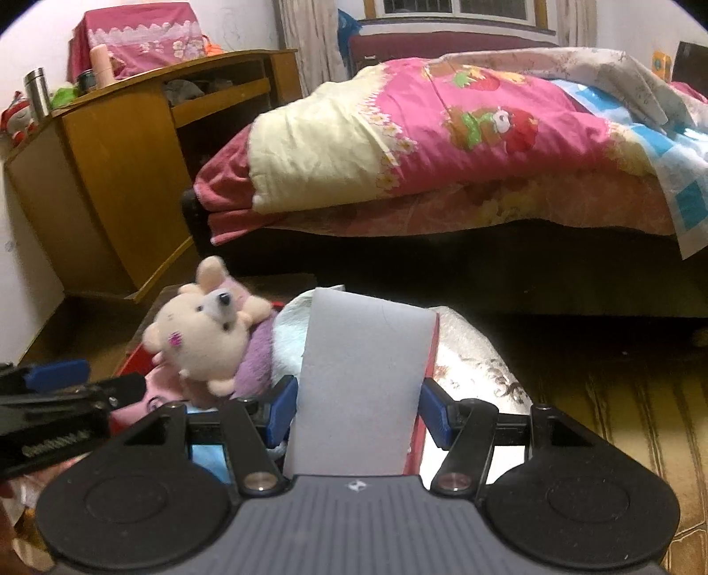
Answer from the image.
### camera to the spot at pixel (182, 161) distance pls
783 millimeters.

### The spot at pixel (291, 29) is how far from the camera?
1823 millimeters.

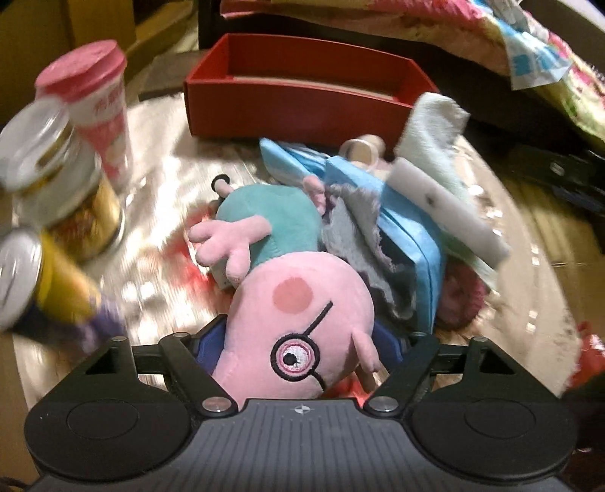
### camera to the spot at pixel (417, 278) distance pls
161 millimeters.

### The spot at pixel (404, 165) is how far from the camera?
167 millimeters.

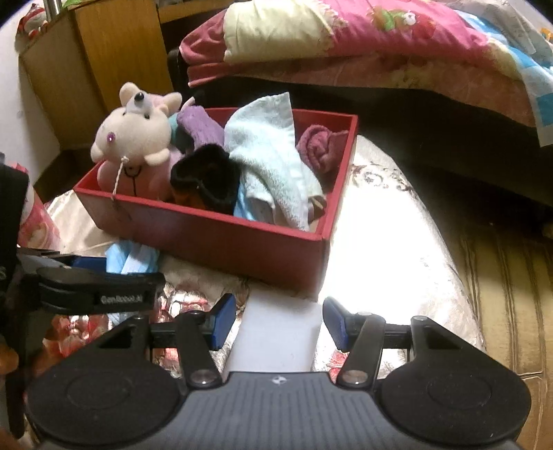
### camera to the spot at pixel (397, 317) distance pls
193 millimeters.

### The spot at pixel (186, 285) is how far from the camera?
227 millimeters.

